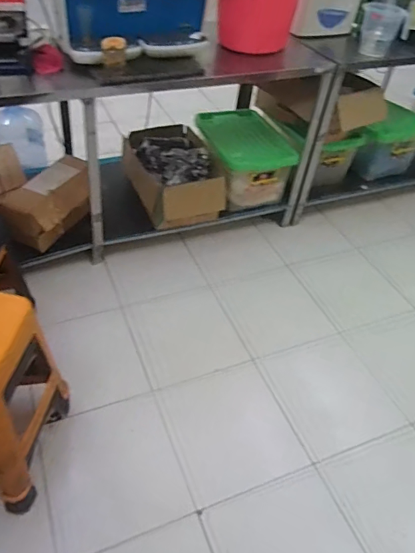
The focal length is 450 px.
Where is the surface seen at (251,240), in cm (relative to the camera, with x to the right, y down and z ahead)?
(22.1, -19.0, 236.4)

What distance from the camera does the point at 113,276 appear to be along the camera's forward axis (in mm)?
2041

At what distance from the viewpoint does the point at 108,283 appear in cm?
201.8

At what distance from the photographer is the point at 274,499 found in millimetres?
1513

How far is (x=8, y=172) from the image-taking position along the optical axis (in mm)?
2014

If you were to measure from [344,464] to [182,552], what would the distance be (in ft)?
1.932

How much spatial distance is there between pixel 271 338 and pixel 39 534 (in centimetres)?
107.7

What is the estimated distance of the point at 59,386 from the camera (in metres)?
1.454

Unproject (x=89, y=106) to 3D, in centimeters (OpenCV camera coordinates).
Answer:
(-42.3, -60.7, 154.0)

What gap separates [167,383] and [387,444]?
30.69 inches

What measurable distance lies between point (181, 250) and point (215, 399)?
740mm

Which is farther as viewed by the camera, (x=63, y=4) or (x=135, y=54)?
(x=135, y=54)

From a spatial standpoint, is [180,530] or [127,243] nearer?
[180,530]

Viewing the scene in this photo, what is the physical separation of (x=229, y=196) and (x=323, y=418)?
3.270ft

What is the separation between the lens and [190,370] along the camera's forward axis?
1809 millimetres

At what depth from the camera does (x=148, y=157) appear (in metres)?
2.182

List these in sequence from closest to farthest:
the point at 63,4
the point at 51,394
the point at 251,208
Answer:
the point at 51,394
the point at 63,4
the point at 251,208

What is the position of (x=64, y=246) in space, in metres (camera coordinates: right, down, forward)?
(-0.639, -0.137, 1.979)

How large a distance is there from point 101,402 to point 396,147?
1.956 m

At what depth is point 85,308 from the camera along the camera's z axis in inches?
74.37

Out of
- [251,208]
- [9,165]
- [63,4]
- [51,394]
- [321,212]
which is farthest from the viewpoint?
[321,212]

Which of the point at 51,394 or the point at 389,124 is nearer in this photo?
the point at 51,394

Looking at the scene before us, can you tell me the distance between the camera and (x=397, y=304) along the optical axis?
2152mm
